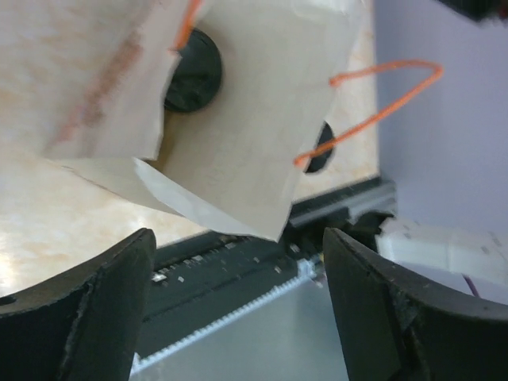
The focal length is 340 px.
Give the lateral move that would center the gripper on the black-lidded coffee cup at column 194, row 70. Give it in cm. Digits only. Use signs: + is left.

+5

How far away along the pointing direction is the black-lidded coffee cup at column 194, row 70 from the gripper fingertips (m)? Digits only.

0.25

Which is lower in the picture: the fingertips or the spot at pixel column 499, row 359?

the spot at pixel column 499, row 359

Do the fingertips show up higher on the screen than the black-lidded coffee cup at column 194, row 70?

no

